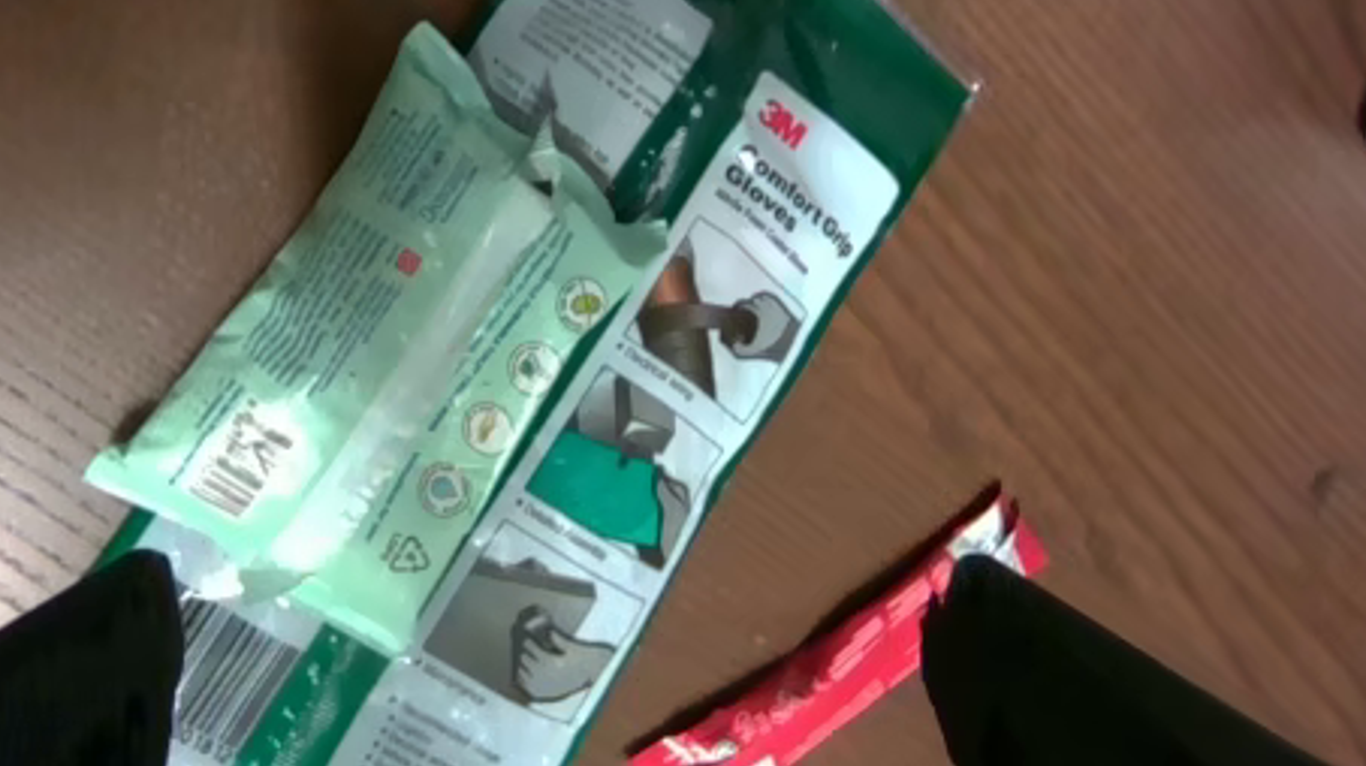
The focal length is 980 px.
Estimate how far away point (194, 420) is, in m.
0.21
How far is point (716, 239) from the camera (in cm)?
26.7
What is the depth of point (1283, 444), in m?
0.37
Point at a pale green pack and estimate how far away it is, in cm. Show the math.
Pixel: (318, 450)
Endpoints: (217, 595), (549, 147)
Apparent size = sqrt((549 - 217)^2 + (595 - 147)^2) = 558 px
Actual size: about 13.3 cm
Depth = focal length * actual size / apparent size = 980 * 13.3 / 558 = 23.4 cm
